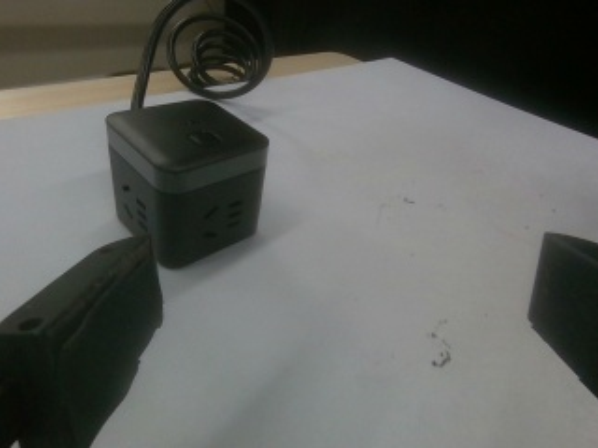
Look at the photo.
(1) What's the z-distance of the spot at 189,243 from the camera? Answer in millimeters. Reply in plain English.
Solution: The distance between the lens and the spot at 189,243 is 193 millimeters.
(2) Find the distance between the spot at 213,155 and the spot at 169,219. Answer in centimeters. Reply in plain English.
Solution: A string stretched from the spot at 213,155 to the spot at 169,219 would measure 3.4 centimeters.
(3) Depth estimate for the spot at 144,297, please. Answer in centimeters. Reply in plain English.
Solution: In camera coordinates, the spot at 144,297 has a depth of 8.1 centimeters.
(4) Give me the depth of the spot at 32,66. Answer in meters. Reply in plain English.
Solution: The range from the camera to the spot at 32,66 is 1.274 meters.
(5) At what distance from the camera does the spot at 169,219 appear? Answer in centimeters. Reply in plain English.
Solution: Seen from the camera, the spot at 169,219 lies at a depth of 17.9 centimeters.
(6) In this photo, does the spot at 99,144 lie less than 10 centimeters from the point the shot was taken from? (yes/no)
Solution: No.
